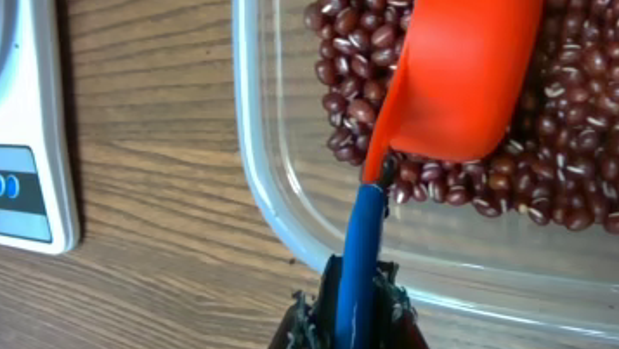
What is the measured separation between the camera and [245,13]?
15.1 centimetres

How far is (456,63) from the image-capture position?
0.13 meters

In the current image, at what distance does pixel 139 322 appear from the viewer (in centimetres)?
31.6

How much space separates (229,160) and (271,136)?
107 mm

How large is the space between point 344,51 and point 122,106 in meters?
0.17

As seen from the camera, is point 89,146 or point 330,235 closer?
point 330,235

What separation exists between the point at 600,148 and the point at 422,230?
8.1 centimetres

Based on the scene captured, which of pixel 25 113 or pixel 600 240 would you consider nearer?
pixel 600 240

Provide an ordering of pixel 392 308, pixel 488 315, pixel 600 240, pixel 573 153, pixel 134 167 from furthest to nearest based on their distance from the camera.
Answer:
pixel 134 167 → pixel 488 315 → pixel 600 240 → pixel 573 153 → pixel 392 308

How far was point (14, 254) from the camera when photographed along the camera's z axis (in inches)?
14.78

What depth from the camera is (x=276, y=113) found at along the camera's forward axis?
0.16 m

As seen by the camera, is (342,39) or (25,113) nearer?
(342,39)

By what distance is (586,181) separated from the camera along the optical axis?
0.487ft

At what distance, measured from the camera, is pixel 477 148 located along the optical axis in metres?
0.14

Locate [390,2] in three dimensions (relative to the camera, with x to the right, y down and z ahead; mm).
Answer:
(23, -48, 153)

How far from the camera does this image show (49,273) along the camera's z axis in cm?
35.7

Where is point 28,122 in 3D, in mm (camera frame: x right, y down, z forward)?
(-145, -28, 307)

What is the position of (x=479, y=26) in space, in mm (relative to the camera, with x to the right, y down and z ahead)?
(41, -36, 130)

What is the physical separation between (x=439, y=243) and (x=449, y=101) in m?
0.09

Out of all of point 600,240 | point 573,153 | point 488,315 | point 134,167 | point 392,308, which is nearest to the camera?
point 392,308

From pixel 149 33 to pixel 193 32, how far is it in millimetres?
29

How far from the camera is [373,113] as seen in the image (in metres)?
0.16

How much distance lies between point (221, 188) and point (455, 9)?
163mm
